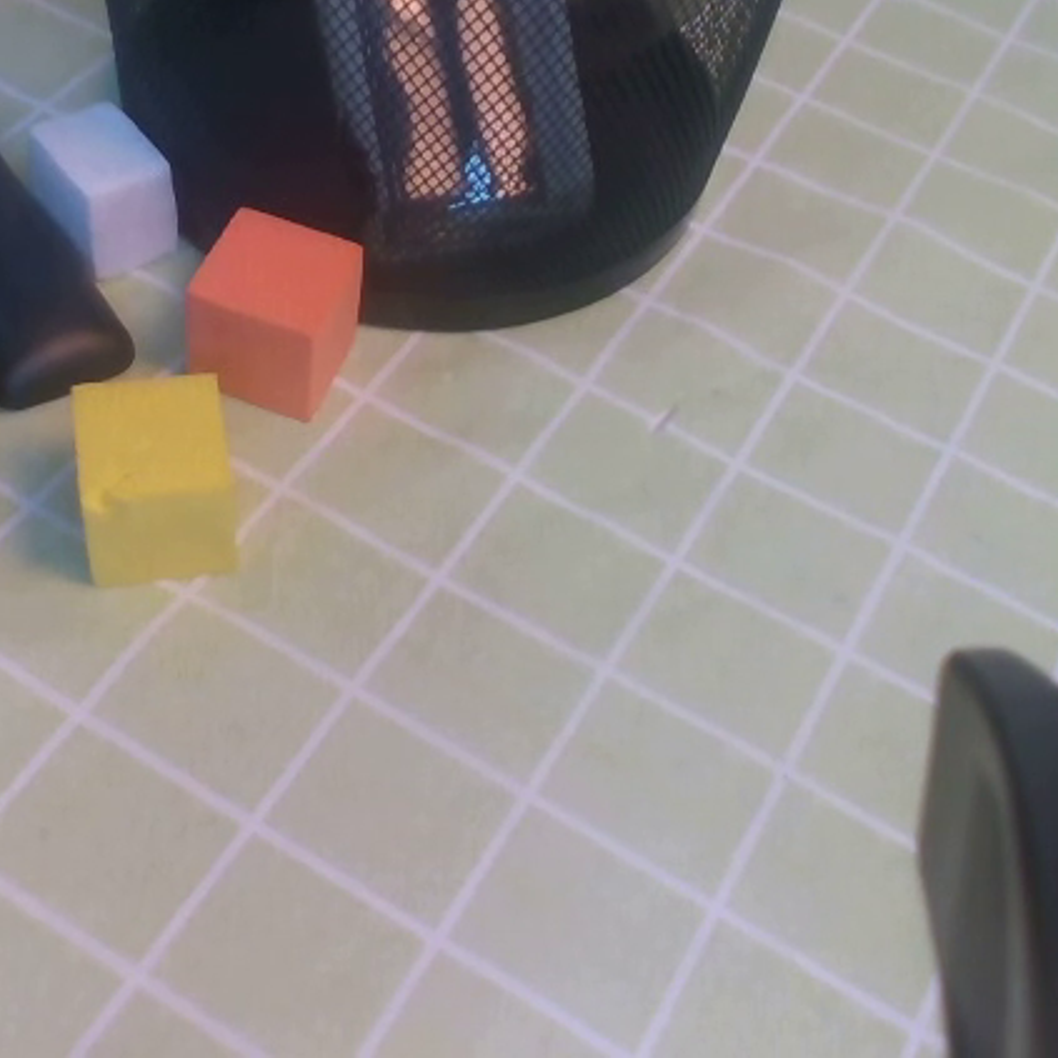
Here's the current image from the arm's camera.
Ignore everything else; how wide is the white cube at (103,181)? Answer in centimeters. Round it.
~4 cm
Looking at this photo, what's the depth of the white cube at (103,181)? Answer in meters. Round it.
~0.42 m
